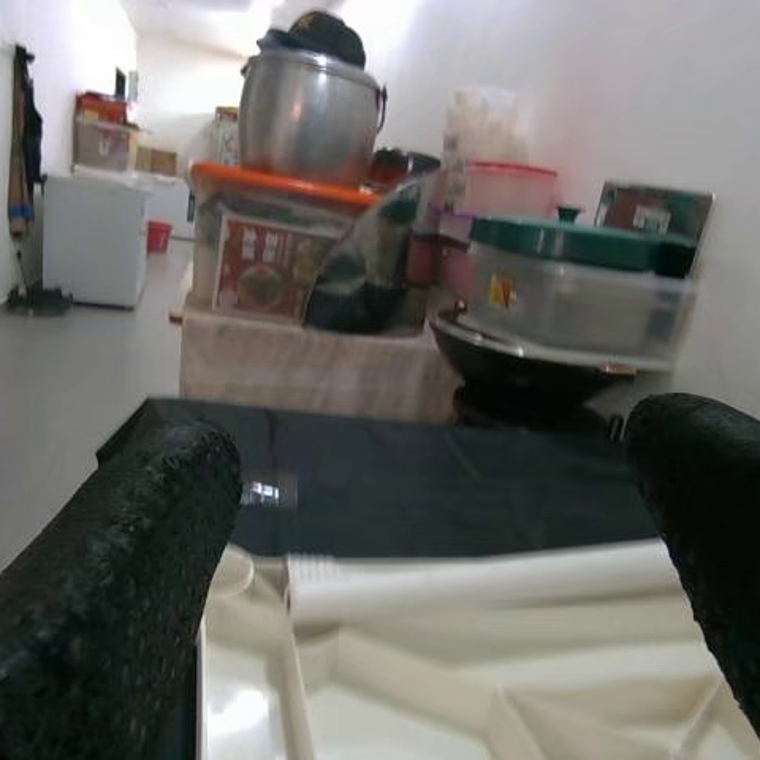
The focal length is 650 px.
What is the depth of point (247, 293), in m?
1.20
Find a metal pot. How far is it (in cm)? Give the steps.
Position in the image: (314, 110)
Edge pixels: (240, 102), (377, 129)
Size in the image = sqrt((377 - 240)^2 + (129 - 102)^2) = 140 px
True size ≈ 27.4 cm
Depth = focal length * true size / size in the image = 650 * 27.4 / 140 = 127.2 cm
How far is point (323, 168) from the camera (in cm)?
123.3
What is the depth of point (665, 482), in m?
0.09
